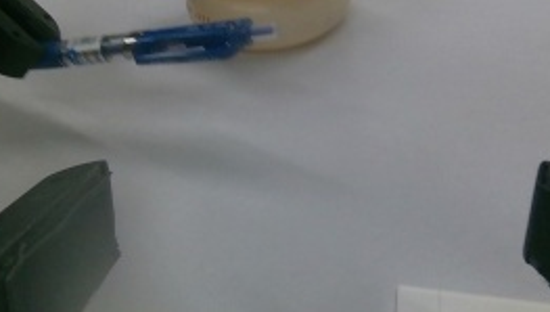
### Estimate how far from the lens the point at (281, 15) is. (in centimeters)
Depth: 24.7 centimeters.

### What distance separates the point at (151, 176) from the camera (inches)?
I'd estimate 7.8 inches.

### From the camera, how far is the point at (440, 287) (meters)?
That's 0.148 meters.

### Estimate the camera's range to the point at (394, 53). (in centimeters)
That's 25.4 centimeters.

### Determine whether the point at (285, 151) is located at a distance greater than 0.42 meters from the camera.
Nope.

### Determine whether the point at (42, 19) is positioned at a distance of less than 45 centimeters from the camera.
Yep.

